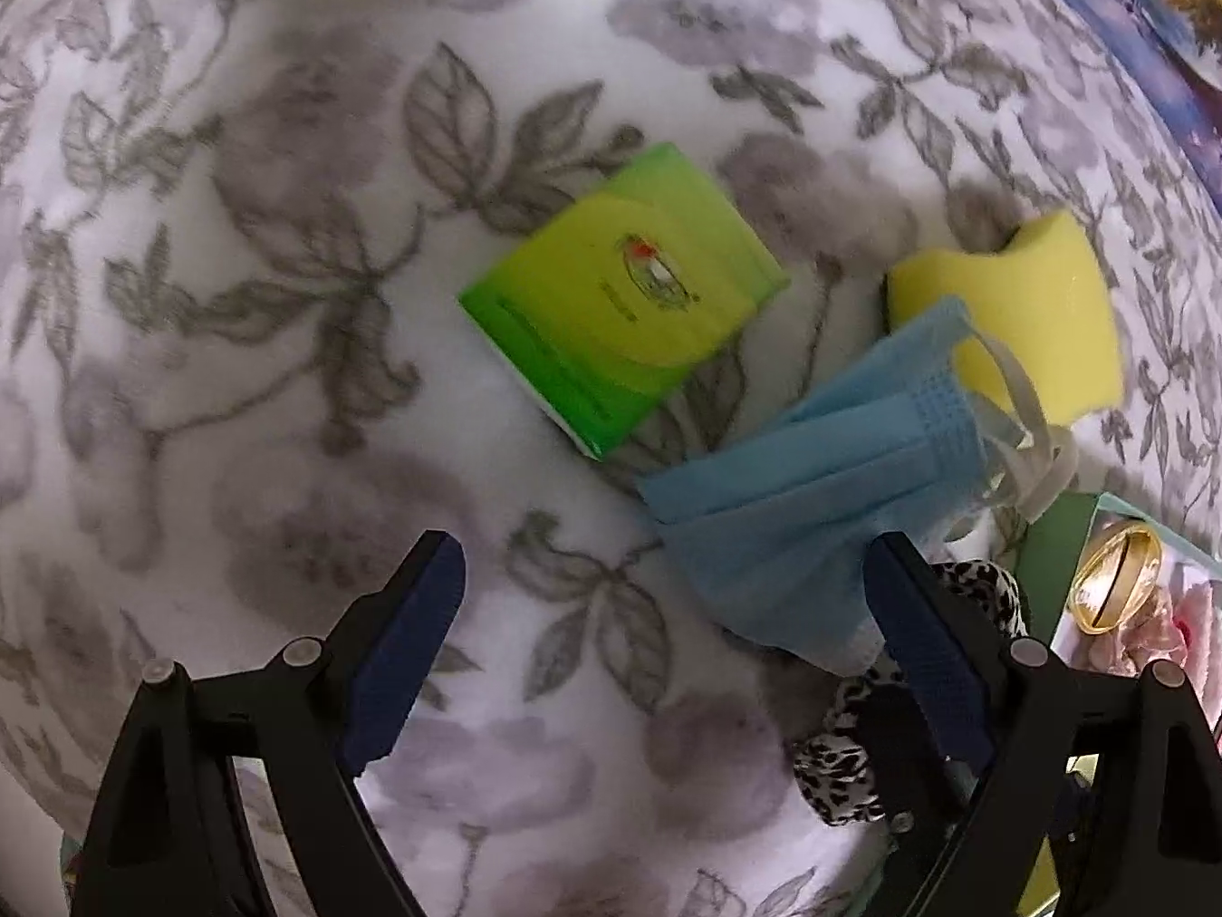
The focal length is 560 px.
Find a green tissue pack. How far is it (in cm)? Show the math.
Position in the image: (630, 290)
Opposite edges: (561, 212), (691, 370)
Size in the image = √((691 - 561)² + (370 - 212)²) = 205 px
True size ≈ 4.5 cm
Depth = focal length × true size / size in the image = 560 × 4.5 / 205 = 12.3 cm
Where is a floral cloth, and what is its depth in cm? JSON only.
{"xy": [323, 32], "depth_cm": 12.1}
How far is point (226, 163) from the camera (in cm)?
11.3
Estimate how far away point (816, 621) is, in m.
0.122
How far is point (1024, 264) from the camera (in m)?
0.140
